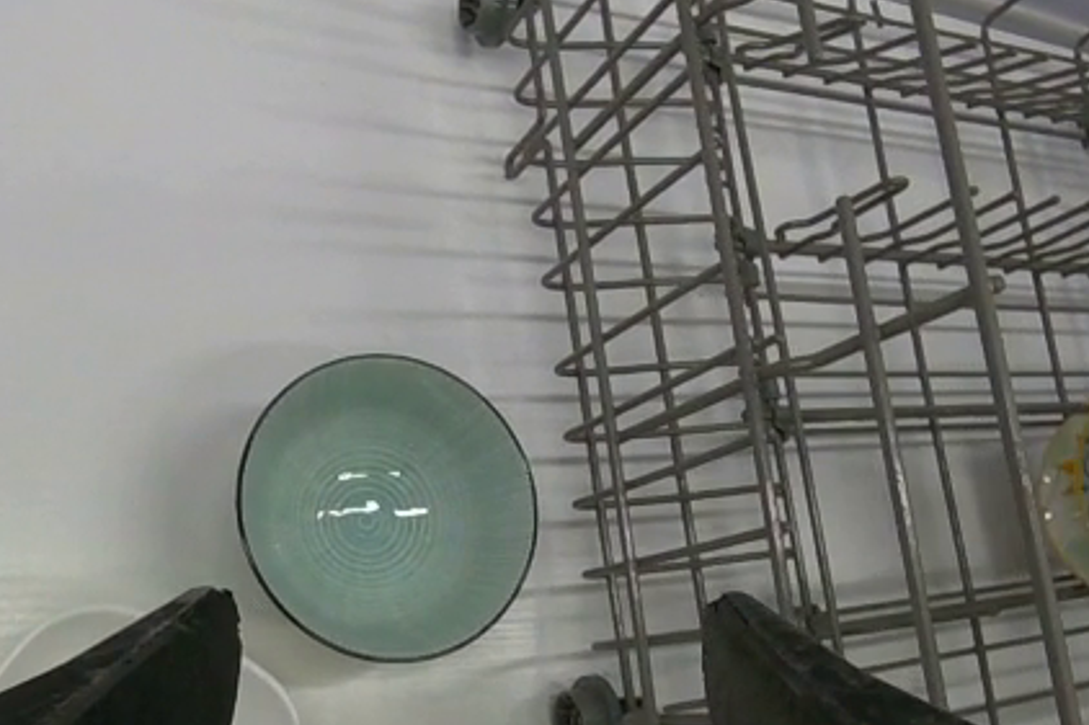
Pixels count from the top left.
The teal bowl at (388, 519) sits 16 inches from the camera.
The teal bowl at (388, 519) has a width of 4 inches.
